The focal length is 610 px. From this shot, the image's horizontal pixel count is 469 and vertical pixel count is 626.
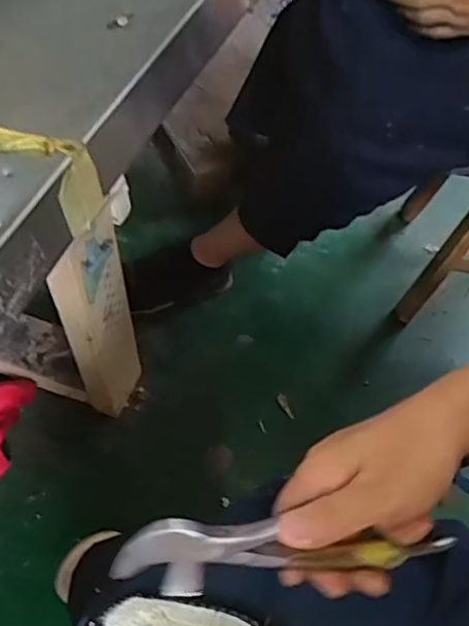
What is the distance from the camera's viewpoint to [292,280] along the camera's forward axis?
1247 millimetres

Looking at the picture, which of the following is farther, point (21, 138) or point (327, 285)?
point (327, 285)

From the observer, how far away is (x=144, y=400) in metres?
1.076

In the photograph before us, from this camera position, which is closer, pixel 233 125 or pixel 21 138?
pixel 21 138

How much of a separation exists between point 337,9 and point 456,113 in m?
0.227

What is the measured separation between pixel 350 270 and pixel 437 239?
0.208m

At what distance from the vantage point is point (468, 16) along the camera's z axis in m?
0.776

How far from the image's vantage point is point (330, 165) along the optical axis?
0.862m

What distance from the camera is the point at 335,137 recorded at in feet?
2.720

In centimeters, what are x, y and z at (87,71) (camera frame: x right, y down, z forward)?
(-11.4, -18.7, 49.6)

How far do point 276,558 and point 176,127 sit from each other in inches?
44.65

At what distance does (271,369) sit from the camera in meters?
1.115

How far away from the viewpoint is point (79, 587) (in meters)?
0.560

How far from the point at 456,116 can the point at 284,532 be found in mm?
648

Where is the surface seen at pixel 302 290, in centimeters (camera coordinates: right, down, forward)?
(13.9, -4.4, 123.3)

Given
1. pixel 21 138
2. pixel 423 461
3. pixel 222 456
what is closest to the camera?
pixel 423 461

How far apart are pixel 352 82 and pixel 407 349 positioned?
544 mm

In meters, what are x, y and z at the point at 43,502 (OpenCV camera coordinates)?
(-0.307, 0.306, 0.982)

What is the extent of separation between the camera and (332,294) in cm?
124.0

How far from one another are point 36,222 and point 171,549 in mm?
216

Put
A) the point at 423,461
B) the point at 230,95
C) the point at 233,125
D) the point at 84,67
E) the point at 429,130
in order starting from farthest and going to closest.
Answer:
1. the point at 230,95
2. the point at 233,125
3. the point at 429,130
4. the point at 84,67
5. the point at 423,461

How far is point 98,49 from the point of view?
1.633ft

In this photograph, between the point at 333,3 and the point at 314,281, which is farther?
the point at 314,281
